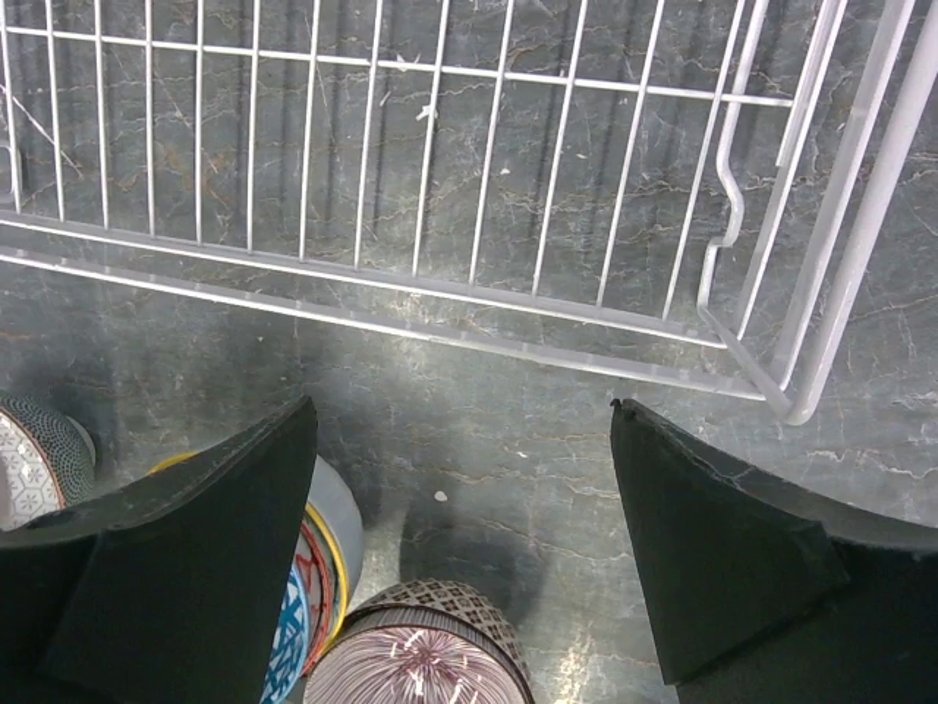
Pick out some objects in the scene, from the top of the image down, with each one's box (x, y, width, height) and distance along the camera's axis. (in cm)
1. patterned round container: [0, 395, 95, 134]; 31.2 cm
2. patterned round container: [303, 579, 230, 125]; 26.2 cm

